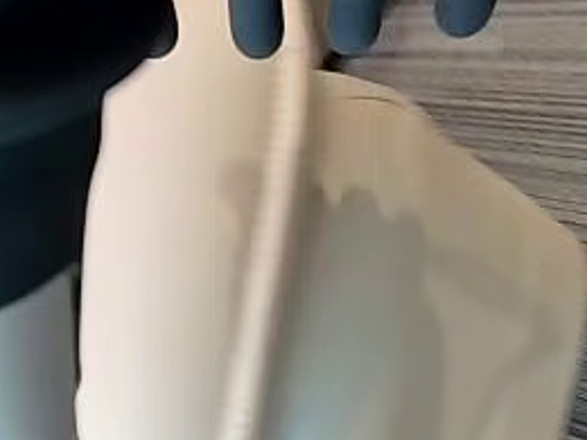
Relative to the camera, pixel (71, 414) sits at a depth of 75 mm.
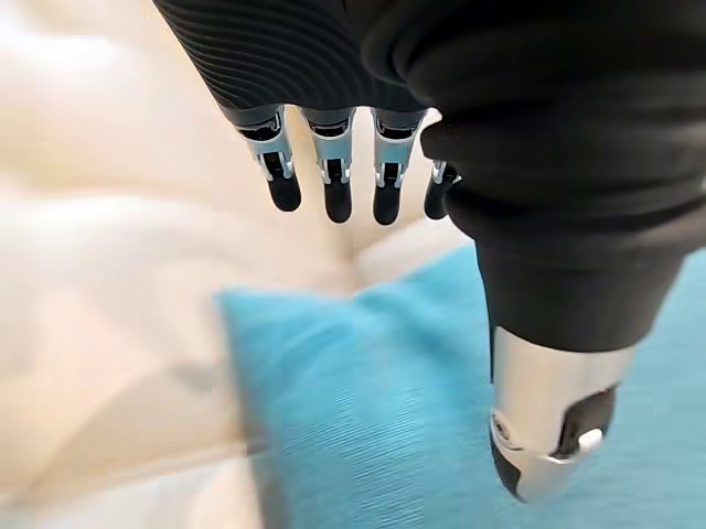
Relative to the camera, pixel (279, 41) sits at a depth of 68 mm.
